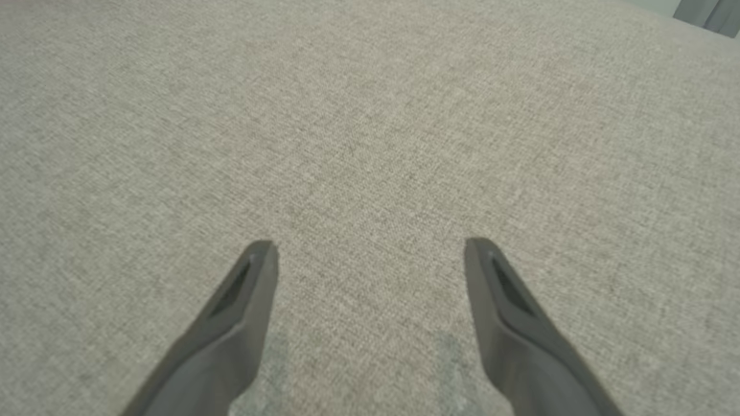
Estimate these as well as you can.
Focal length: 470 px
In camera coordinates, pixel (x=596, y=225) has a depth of 147 mm.
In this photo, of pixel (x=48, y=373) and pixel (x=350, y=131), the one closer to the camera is pixel (x=48, y=373).
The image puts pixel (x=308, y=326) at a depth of 122 mm.
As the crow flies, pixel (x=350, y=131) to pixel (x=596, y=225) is 86 mm.
